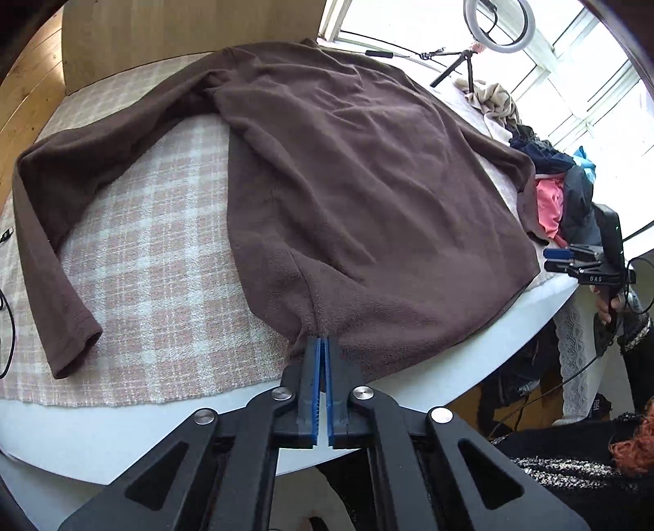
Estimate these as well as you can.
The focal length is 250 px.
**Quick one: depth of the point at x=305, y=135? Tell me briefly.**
21.4 cm, roughly.

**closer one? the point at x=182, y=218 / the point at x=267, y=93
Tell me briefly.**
The point at x=182, y=218, I think.

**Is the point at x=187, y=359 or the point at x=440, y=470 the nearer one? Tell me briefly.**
The point at x=440, y=470 is in front.

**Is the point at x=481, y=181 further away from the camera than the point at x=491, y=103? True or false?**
false

